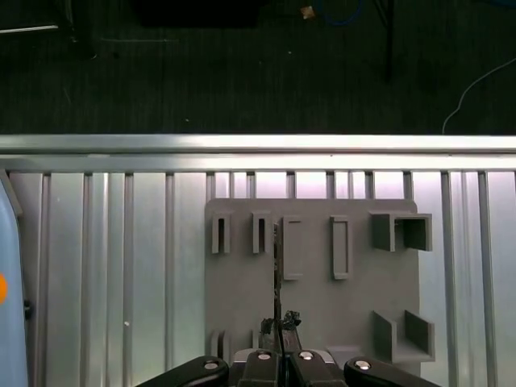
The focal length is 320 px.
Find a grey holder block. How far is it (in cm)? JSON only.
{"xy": [393, 234], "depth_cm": 27.2}
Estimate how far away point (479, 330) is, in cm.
31.5
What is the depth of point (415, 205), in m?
0.314
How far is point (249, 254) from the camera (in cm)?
30.3
